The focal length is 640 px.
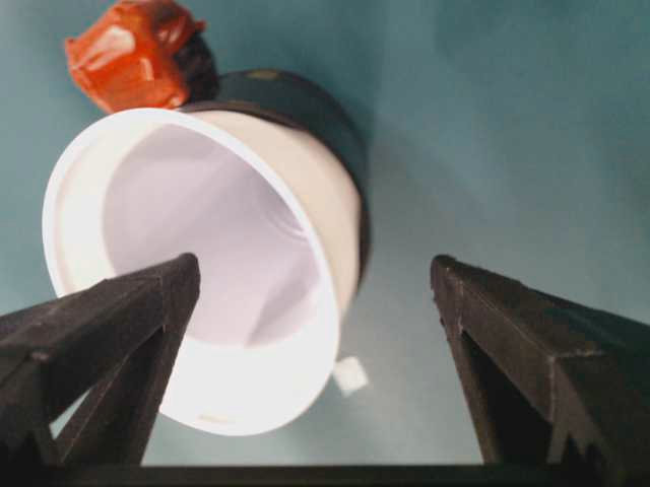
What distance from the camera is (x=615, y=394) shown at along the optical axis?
0.204 ft

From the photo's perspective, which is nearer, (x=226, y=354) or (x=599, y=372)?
(x=599, y=372)

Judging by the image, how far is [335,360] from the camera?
10.32 inches

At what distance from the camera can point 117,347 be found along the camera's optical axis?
0.084 meters

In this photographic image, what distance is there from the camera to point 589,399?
0.061 metres

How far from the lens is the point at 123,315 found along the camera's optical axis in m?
0.085

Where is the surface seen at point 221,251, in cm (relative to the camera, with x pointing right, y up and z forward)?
(-3.7, 0.7, 20.4)

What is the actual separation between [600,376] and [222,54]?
179mm

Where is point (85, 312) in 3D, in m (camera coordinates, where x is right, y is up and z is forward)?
(-0.032, -0.005, 0.080)

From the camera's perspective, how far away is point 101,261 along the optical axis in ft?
0.535

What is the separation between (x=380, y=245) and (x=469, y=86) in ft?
0.213

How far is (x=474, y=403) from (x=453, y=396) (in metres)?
0.168

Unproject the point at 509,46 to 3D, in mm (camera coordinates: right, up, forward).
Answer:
(56, 74, 205)

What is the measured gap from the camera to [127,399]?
0.320 ft

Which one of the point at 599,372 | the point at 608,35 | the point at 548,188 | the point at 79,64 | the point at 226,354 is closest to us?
the point at 599,372

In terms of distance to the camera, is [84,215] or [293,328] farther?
[293,328]

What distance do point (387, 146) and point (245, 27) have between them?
62 mm

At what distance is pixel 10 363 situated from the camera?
63mm

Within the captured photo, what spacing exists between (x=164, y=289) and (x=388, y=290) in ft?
0.497

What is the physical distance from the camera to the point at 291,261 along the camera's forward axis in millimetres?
218

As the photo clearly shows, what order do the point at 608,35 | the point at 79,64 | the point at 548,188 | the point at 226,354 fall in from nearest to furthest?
the point at 79,64, the point at 226,354, the point at 608,35, the point at 548,188

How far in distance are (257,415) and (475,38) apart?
137 millimetres

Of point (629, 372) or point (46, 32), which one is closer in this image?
point (629, 372)
